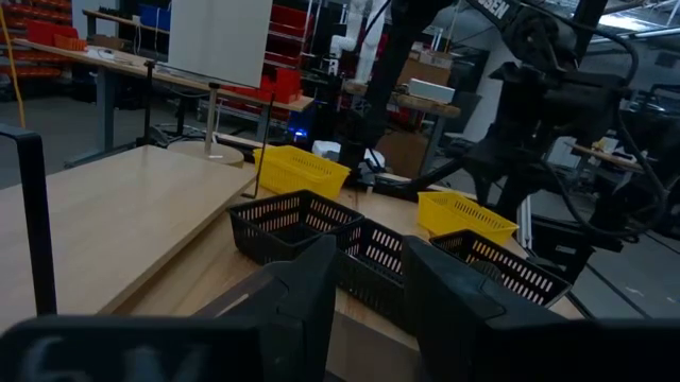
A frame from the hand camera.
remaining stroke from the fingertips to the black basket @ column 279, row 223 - 369 millimeters
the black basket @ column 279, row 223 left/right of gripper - left
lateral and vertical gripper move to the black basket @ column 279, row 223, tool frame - left 105 millimeters, down 160 millimeters
